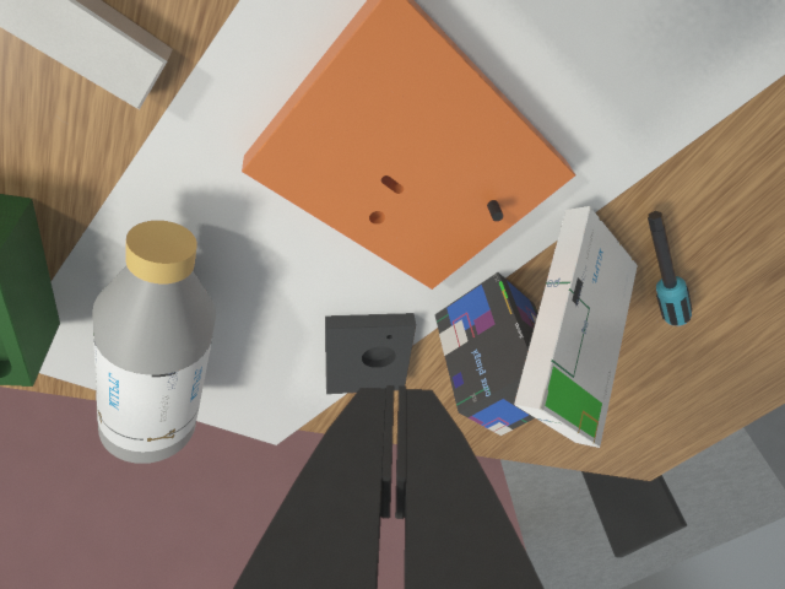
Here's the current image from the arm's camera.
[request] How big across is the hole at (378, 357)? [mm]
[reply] 24 mm
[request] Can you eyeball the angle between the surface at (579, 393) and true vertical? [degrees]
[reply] 36 deg
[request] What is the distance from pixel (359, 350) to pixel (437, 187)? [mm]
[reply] 135 mm
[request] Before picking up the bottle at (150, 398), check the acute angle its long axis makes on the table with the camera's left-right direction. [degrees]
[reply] 70 deg
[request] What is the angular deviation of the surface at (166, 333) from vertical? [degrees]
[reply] 57 deg
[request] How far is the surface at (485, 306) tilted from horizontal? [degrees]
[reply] 90 deg
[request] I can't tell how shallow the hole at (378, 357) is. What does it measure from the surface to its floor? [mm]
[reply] 7 mm
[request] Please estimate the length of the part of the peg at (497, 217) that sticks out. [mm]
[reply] 11 mm
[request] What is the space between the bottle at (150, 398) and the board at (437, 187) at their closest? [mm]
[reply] 41 mm
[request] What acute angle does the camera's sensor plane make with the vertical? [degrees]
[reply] 44 deg
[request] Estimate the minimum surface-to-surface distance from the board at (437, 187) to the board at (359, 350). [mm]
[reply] 36 mm
